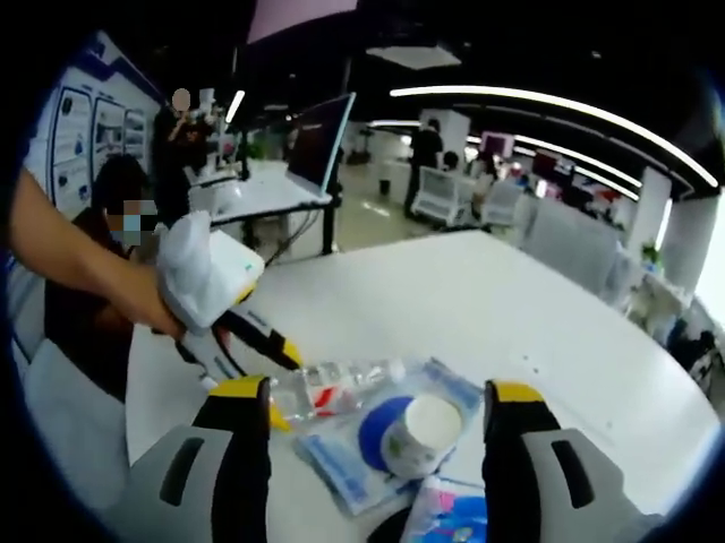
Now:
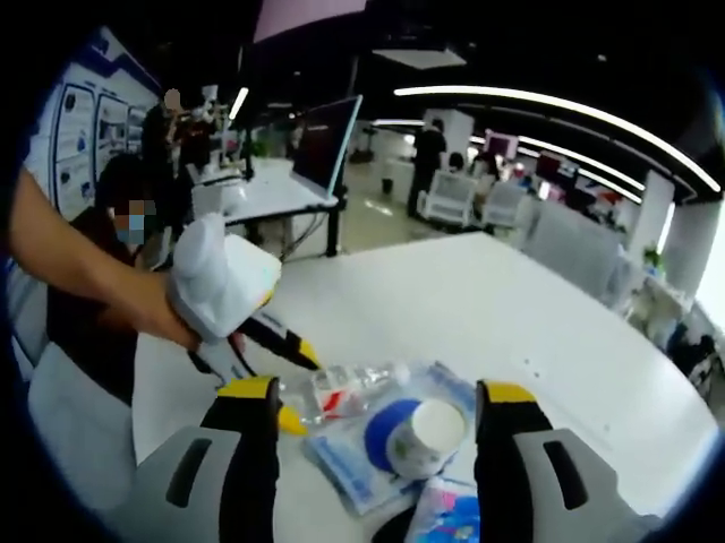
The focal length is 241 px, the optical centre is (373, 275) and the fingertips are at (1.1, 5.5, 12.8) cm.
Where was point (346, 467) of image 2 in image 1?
[339, 466]
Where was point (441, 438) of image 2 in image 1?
[435, 435]
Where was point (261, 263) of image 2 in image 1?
[244, 257]
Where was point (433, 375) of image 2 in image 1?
[429, 371]
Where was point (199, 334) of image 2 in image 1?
[184, 323]
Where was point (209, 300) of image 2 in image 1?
[193, 291]
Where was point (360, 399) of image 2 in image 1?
[353, 396]
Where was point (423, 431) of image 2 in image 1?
[416, 428]
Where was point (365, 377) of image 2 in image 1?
[358, 373]
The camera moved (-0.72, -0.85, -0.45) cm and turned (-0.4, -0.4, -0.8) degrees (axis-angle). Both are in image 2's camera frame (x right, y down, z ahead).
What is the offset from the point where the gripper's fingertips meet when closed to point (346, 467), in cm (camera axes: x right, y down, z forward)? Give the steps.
In image 1: (339, 466)
Lens distortion: too large to triangulate
Estimated depth ≈ 18.1 cm
Right of the camera ≈ -2.7 cm
Down from the camera ≈ 19.2 cm
Offset = (right, down, depth) - fingertips = (-2.7, 19.2, 18.1) - (1.1, 5.5, 12.8) = (-3.8, 13.7, 5.3) cm
Between the fingers? no
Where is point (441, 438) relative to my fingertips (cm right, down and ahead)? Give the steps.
In image 1: (435, 435)
Lens distortion: too large to triangulate
Estimated depth ≈ 15.5 cm
Right of the camera ≈ 5.4 cm
Down from the camera ≈ 13.1 cm
Offset = (right, down, depth) - fingertips = (5.4, 13.1, 15.5) - (1.1, 5.5, 12.8) = (4.3, 7.6, 2.7) cm
Between the fingers? no
